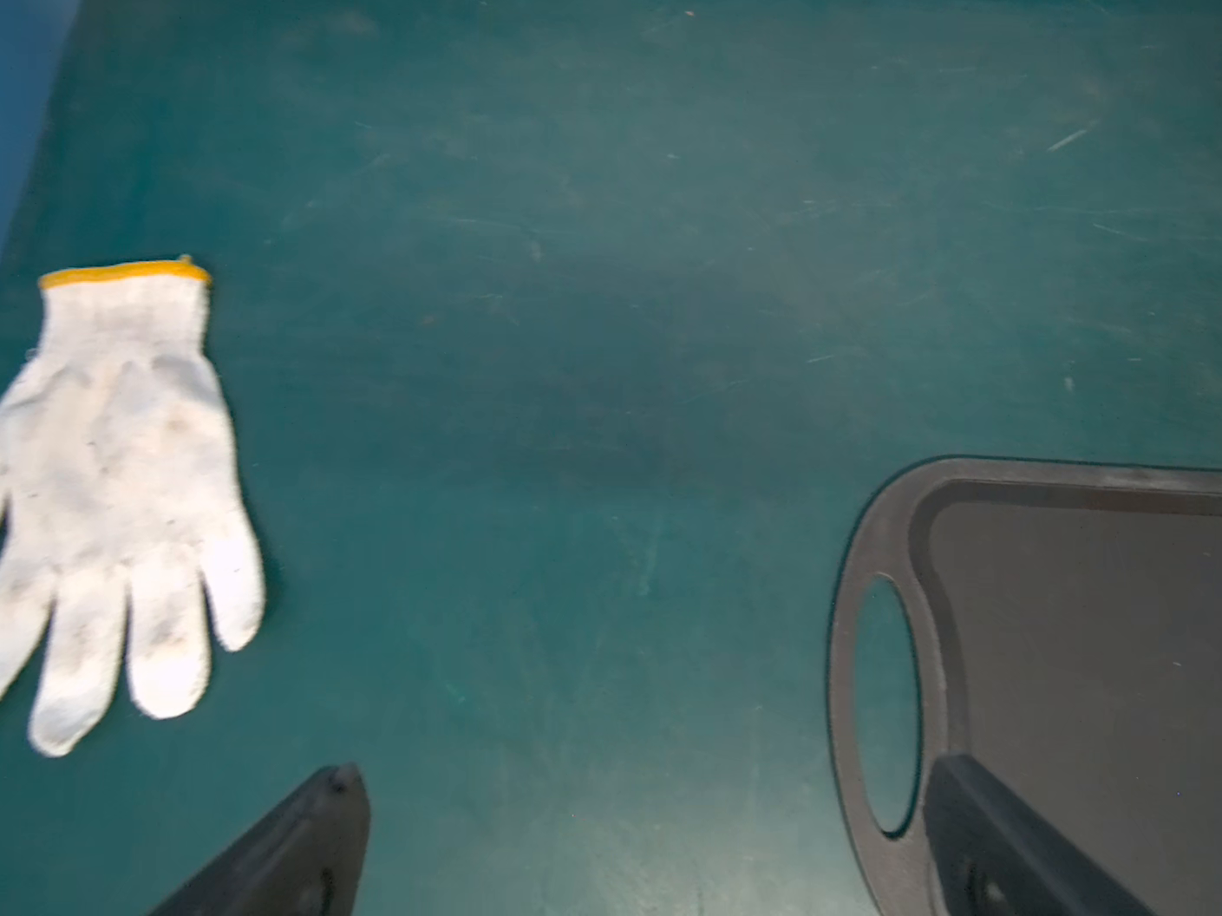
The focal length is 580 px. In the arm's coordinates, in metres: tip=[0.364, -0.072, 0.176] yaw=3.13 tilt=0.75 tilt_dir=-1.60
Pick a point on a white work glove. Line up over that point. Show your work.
White work glove: pixel (101, 466)
Spot straight below the gripper: (643, 662)
Gap right in the picture ≈ -0.242 m
Gap up in the picture ≈ 0.077 m
Picture right, in the arm's axes = (cos(yaw), sin(yaw)) = (cos(3.13), sin(3.13)) = (-1.000, 0.012)
Picture up, in the arm's axes = (-sin(yaw), cos(yaw)) = (-0.012, -1.000)
Move = gap right × picture right + gap up × picture up = -0.242 × (-1.000, 0.012) + 0.077 × (-0.012, -1.000) = (0.241, -0.080) m
Target = tip + move = (0.364, -0.072) + (0.241, -0.080) = (0.605, -0.152) m
Distance to move = √(0.241² + (-0.080)²) = 0.254 m
Already lined up (within 0.02 m)? 0.254 ≥ 0.02, so no
